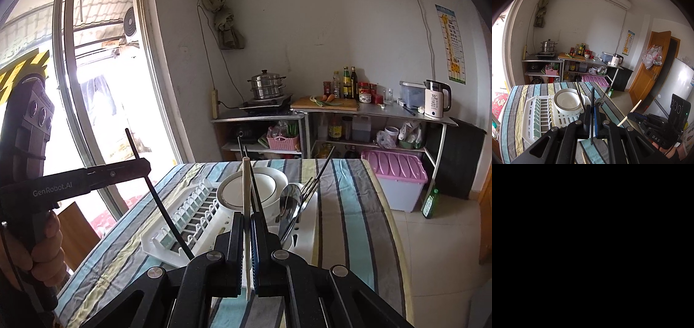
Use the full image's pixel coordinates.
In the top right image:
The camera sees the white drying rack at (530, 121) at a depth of 24.7 centimetres.
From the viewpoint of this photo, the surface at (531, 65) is 100.0 centimetres away.
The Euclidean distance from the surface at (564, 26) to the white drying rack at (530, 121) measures 158.3 centimetres.
